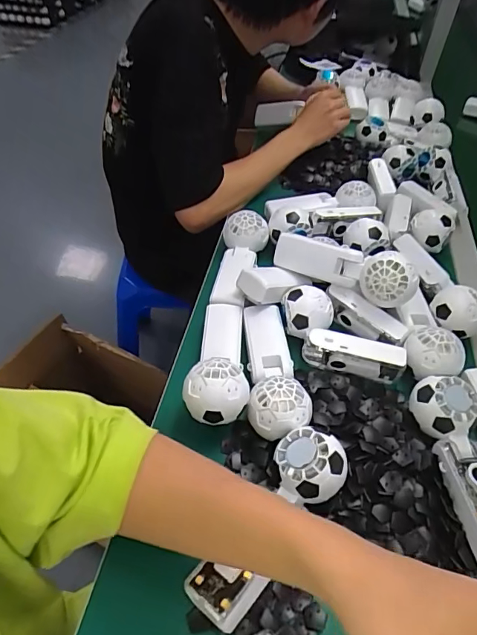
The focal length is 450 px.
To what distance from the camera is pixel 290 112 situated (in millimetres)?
856

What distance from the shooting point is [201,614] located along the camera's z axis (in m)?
0.348

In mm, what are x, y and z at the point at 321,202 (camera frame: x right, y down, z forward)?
(126, -176, 687)

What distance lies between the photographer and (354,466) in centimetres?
40.9

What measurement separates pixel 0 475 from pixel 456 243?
731mm

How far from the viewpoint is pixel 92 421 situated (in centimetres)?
34.4

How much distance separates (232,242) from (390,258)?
0.229m

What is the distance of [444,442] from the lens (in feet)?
1.410

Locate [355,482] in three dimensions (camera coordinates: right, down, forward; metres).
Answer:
(0.104, 0.147, 0.402)

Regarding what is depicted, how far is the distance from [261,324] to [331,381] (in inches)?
4.02

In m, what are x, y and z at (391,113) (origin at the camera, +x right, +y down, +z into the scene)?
(0.322, -0.430, 0.952)

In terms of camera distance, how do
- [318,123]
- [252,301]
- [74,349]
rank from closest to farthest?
[252,301], [318,123], [74,349]

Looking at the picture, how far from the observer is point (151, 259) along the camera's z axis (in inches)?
41.87

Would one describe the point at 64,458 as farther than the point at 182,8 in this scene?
No

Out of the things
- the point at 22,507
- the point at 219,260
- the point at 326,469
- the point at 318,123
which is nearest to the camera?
the point at 22,507

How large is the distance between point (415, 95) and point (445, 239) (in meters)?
0.477

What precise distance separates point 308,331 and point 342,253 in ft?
0.335

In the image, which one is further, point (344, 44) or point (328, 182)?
point (344, 44)

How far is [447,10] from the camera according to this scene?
39.82 inches

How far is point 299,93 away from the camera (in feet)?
2.828

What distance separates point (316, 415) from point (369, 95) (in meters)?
0.798

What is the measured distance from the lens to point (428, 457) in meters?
0.423

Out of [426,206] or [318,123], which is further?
[318,123]
